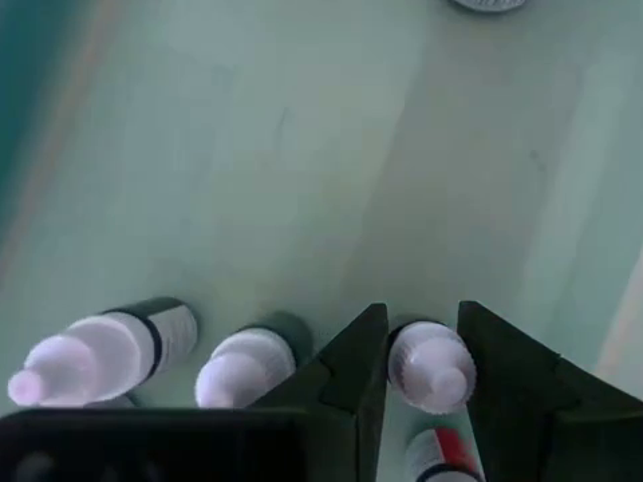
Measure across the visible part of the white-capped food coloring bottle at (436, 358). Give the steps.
True size ~ 1.7 cm
Edges: (415, 408), (449, 328)
Apparent size = sqrt((449 - 415)**2 + (408 - 328)**2) = 87 px
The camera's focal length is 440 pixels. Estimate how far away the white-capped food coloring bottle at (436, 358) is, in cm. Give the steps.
Distance = focal length * true size / apparent size = 440 * 1.7 / 87 = 8.6 cm
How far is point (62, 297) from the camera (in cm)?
12.5
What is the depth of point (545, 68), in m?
0.129
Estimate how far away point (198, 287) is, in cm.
12.6
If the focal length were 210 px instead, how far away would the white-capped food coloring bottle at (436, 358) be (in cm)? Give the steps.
Distance = focal length * true size / apparent size = 210 * 1.7 / 87 = 4.1 cm
